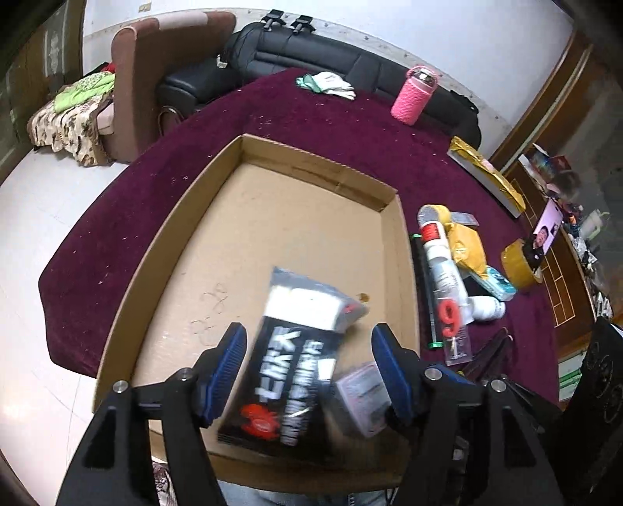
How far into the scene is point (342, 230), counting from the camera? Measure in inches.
About 10.2 in.

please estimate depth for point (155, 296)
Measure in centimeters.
About 15.0 cm.

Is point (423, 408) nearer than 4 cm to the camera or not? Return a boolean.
False

